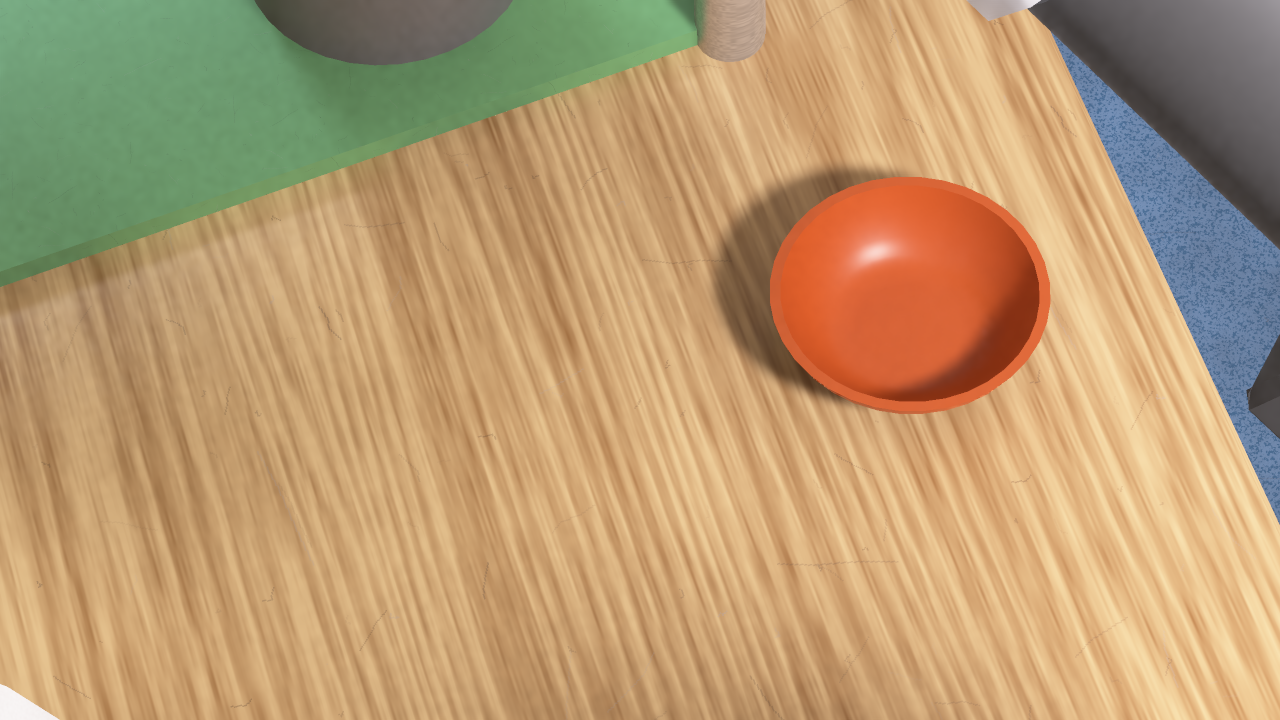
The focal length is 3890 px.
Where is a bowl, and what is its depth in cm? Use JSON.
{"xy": [910, 294], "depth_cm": 109.8}
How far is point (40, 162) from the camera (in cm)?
112.7
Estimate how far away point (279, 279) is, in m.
1.11
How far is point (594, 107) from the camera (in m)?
1.14
